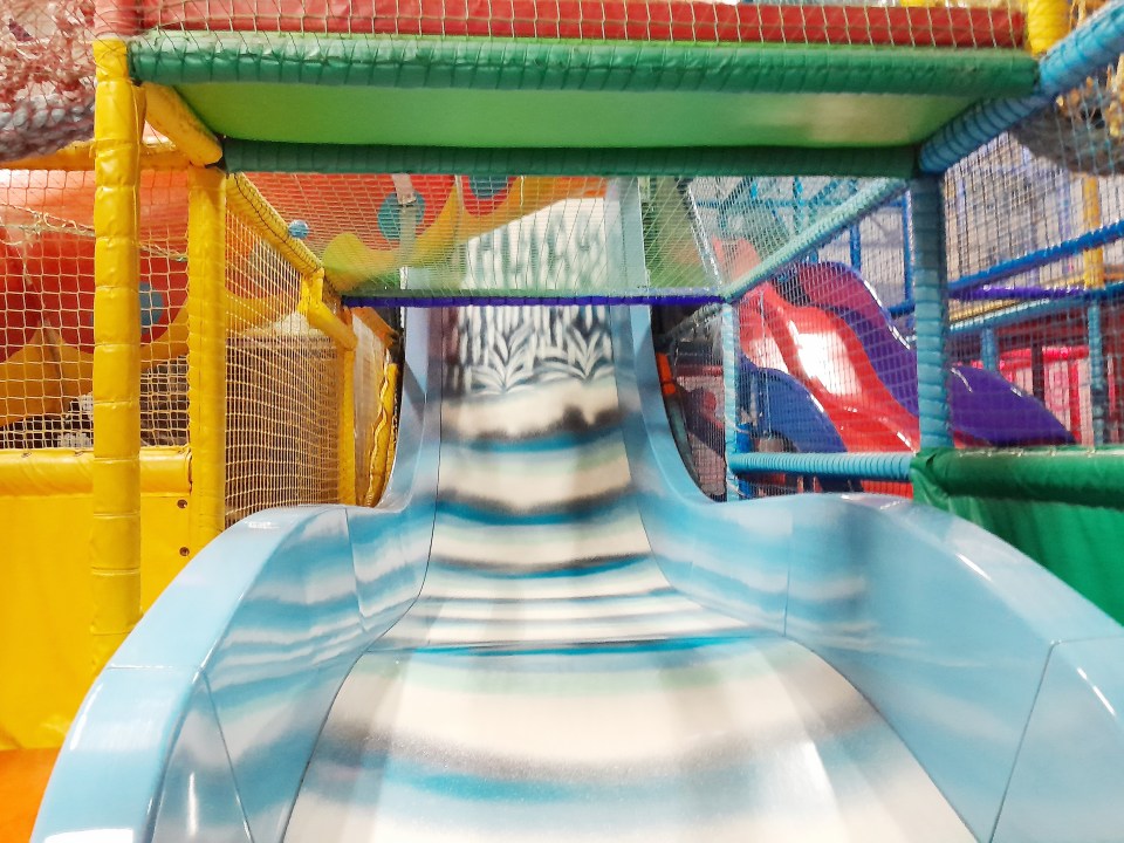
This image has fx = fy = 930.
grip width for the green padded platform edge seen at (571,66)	0.09 m
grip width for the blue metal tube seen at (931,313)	0.09 m
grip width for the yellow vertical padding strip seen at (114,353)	0.09 m
